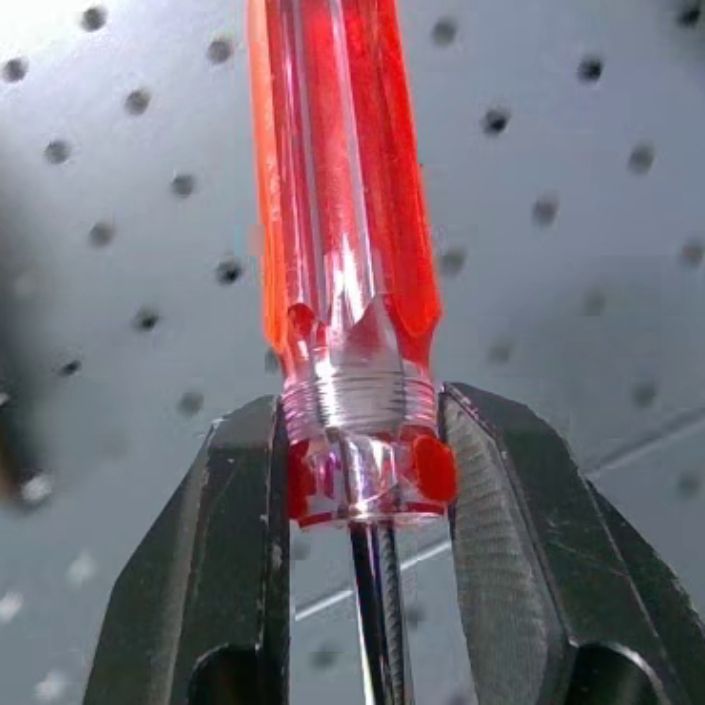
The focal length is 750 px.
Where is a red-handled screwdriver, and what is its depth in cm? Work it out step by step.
Pixel: (343, 174)
Opposite edges: (284, 374), (427, 360)
Apparent size = sqrt((427 - 284)^2 + (374 - 360)^2) = 144 px
Real size: about 1.9 cm
Depth = focal length * real size / apparent size = 750 * 1.9 / 144 = 9.9 cm
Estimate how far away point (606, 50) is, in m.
0.19
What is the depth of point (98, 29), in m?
0.20
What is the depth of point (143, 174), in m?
0.20
